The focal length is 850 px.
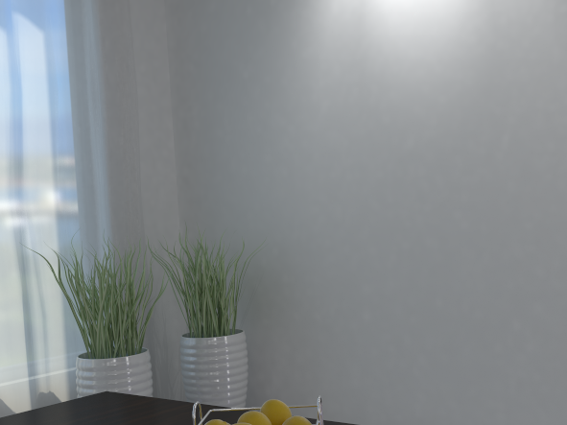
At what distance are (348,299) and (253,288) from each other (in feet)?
2.37

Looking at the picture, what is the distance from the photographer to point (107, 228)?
5137mm

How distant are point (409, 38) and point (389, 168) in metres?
0.69

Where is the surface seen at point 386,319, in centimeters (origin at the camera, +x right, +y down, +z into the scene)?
(56, 59, 463)

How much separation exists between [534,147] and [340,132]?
116 centimetres

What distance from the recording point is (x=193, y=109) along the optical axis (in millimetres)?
5542

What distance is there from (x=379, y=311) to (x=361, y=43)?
1.47 metres

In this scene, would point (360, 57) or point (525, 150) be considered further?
point (360, 57)

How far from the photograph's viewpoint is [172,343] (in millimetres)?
5575

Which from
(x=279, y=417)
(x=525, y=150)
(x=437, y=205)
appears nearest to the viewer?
(x=279, y=417)

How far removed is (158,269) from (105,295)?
4.01 ft

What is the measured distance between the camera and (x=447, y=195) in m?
4.35

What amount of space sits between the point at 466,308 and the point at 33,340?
2.37m

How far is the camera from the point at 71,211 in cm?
499

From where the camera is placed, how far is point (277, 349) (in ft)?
16.9

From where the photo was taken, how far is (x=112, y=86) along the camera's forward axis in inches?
206

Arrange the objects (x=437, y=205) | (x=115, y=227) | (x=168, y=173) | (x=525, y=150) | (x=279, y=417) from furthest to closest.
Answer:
1. (x=168, y=173)
2. (x=115, y=227)
3. (x=437, y=205)
4. (x=525, y=150)
5. (x=279, y=417)

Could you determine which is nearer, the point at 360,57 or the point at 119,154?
the point at 360,57

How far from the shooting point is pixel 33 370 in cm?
468

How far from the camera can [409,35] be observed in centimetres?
446

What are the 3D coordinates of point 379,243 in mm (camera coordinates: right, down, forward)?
(524, 168, 4639)

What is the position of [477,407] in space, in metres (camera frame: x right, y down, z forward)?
(0.98, 0.98, 4.29)

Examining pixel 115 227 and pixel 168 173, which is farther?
pixel 168 173
